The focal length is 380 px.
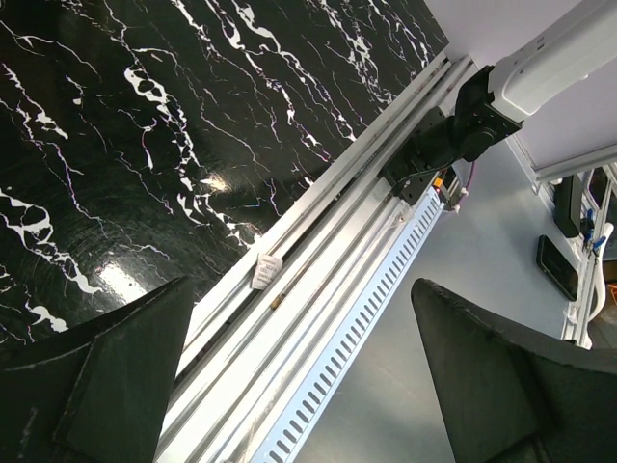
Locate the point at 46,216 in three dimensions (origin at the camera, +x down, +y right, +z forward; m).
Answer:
(-0.014, -0.203, 0.287)

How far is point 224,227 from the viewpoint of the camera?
369 mm

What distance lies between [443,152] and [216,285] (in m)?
0.360

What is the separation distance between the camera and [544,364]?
0.224 feet

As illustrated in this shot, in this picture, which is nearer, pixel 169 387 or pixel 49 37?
pixel 169 387

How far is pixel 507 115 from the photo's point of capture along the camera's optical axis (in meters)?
0.435

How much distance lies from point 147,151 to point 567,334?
800mm

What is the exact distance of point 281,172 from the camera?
1.386 feet

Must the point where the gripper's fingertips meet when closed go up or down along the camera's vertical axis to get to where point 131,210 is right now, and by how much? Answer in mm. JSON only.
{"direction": "up", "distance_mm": 40}

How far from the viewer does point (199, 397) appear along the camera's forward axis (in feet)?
1.062

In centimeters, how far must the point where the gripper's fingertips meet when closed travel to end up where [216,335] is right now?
22.6

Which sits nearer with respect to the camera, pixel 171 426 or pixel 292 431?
pixel 171 426

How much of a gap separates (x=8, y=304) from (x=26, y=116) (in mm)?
147

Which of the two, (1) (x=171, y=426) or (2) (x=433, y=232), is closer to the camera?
(1) (x=171, y=426)

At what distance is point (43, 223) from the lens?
0.936 feet

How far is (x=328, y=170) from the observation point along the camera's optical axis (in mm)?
463

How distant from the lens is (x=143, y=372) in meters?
0.102

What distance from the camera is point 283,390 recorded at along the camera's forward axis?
0.367m

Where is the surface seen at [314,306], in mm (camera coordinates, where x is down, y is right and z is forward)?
(77, 5, 409)

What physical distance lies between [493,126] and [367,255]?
217 millimetres

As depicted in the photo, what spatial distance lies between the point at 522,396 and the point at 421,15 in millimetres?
750

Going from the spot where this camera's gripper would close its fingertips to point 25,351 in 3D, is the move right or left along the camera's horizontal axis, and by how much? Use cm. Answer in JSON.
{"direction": "left", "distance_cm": 5.7}

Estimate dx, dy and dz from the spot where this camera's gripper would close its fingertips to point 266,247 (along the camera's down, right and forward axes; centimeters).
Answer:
(-0.6, -4.3, 24.3)

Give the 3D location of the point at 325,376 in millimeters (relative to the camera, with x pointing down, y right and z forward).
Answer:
(150, 16, 396)

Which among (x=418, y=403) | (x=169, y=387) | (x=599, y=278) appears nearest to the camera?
(x=169, y=387)

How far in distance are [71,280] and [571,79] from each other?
1.644 ft

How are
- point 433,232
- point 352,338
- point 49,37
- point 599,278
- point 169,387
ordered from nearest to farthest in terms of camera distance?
point 169,387 → point 49,37 → point 352,338 → point 433,232 → point 599,278
